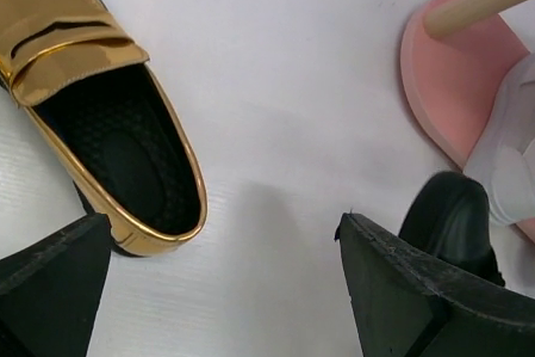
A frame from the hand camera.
What is the fingertip distance to the white sneaker at x=529, y=159? Tell me briefly.
Something like 0.382 metres.
how much left or right till im lined up with the shiny gold pointed shoe at x=26, y=16
Tell me briefly.
0.123 metres left, approximately.
how far the black shoe at x=447, y=219 from gripper fingers
Tell me briefly.
It's 0.164 metres.
Depth to the shiny gold pointed shoe at x=26, y=16, please. Tell me briefly.
It's roughly 0.276 metres from the lens.
